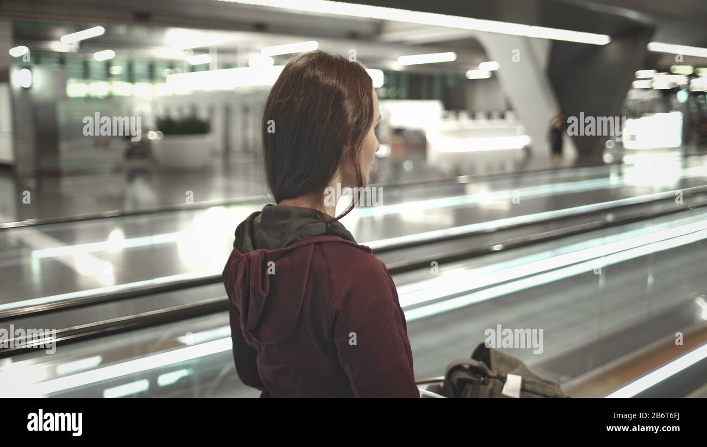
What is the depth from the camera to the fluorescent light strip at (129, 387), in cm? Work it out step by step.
Edge pixels: (103, 396), (149, 384)
Actual span parallel to the image plane: about 22.3 cm
Span in the image = sqrt((149 - 103)^2 + (396 - 384)^2) = 48 px
Focal length: about 610 px
Distance from the camera = focal length * actual span / span in the image = 610 * 22.3 / 48 = 283.4 cm
